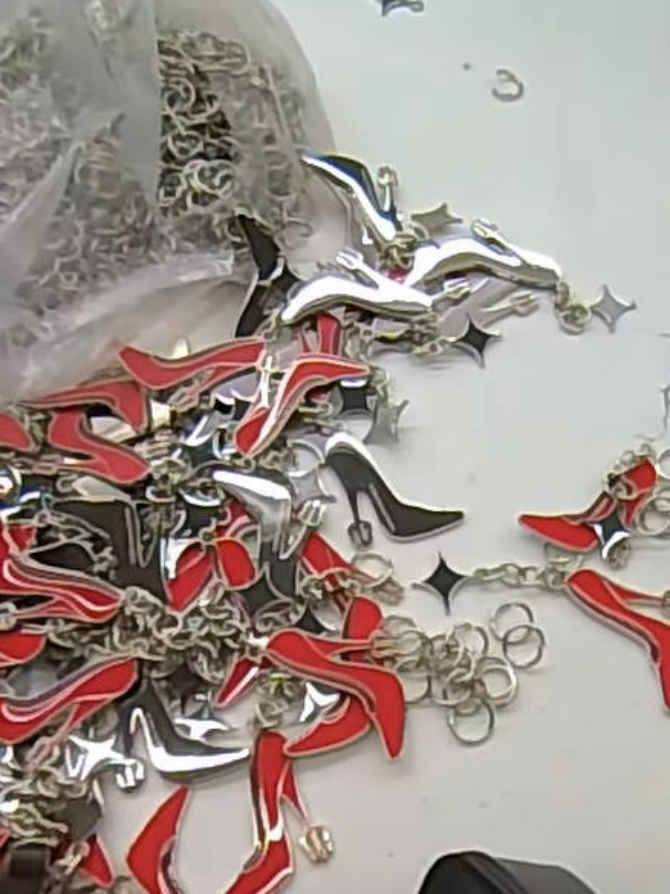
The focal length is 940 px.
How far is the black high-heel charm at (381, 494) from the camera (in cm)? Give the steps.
Opposite edges: (327, 440), (454, 527)
True size ≈ 4.7 cm
Size in pixels = √((454 - 327)² + (527 - 440)²) = 154 px
Depth = focal length · true size / size in pixels = 940 · 4.7 / 154 = 28.7 cm
